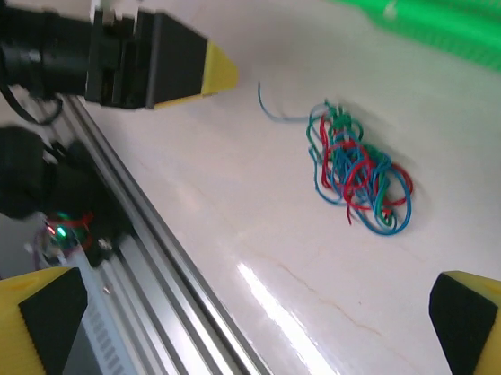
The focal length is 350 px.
How far do I need to slide sideways to line up with the green basket @ [466, 0]? Tell me briefly.
=> It comes to 173 millimetres to the right.
Tell me the up/down offset of the green basket @ [466, 0] relative to the end effector's line of sight in the wrist image. Tell me briefly.
=> Offset is 60 millimetres up.
